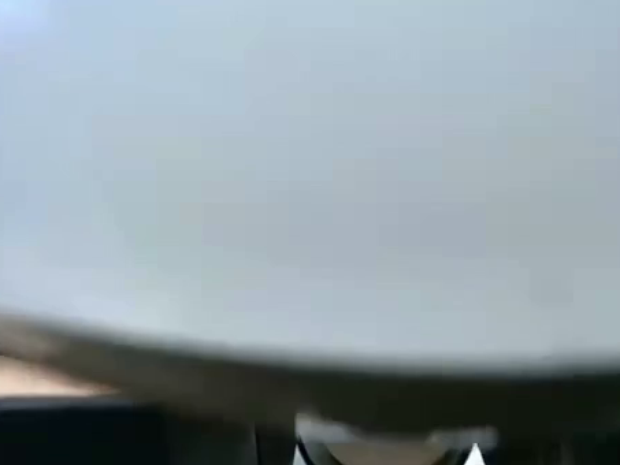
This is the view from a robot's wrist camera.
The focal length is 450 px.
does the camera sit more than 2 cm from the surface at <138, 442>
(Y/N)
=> Y.
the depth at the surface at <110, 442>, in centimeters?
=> About 3.6 cm.
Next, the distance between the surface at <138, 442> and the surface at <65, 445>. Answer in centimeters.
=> About 0.6 cm.
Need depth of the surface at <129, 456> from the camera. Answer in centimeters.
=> About 3.7 cm.
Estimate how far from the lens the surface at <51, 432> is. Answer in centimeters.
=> About 3.6 cm.
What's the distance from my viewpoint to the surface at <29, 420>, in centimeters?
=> About 3.6 cm.
